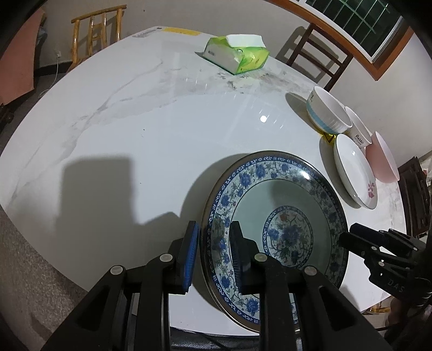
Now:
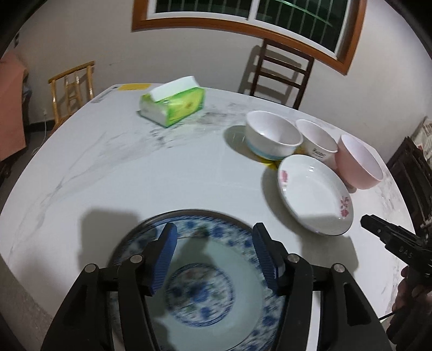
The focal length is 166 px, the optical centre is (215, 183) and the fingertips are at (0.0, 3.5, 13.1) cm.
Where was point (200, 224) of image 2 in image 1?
[292, 169]
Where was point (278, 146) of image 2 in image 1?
[338, 122]
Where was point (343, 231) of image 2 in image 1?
[372, 207]
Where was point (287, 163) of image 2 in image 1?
[339, 139]
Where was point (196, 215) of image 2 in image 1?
[289, 159]
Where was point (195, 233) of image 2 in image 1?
[286, 176]
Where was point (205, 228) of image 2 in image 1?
[294, 173]
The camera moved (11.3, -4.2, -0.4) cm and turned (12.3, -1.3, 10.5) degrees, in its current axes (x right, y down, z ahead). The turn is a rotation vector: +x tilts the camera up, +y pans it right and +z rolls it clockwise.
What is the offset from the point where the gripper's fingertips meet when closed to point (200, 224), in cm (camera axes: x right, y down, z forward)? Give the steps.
Same point in image 1: (292, 169)
Lens distortion: small
With the camera's turn undone = (292, 169) rotated by (-12.3, 1.3, -10.5) degrees = (296, 190)
Shift in x = 296 - 200 = 96 px
Pixels from centre = 296 - 215 = 81 px
Depth = (focal length × move right - pixels from centre × move ahead) / shift = (166 × 11.3 - 81 × (-0.4)) / 96 = (1875.8 - (-32.4)) / 96 = 1908.2 / 96 = 19.9 cm
Right of the camera = (x - centre x) × depth / focal length = (200 - 215) × 19.9 / 166 = -1.8 cm
Down from the camera = (y - centre y) × depth / focal length = (224 - 183) × 19.9 / 166 = 4.9 cm
Offset = (right, down, depth) - fingertips = (-1.8, 4.9, 19.9) - (0.0, 3.5, 13.1) = (-1.8, 1.4, 6.8) cm
Is that point where the fingertips would close? no
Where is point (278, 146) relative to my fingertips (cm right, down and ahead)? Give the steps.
Same point in image 1: (338, 122)
Lens distortion: too large to triangulate
Depth ≈ 25.5 cm
Right of the camera ≈ 10.5 cm
Down from the camera ≈ -6.2 cm
Offset = (right, down, depth) - fingertips = (10.5, -6.2, 25.5) - (0.0, 3.5, 13.1) = (10.5, -9.7, 12.4) cm
Is that point where the fingertips would close? no
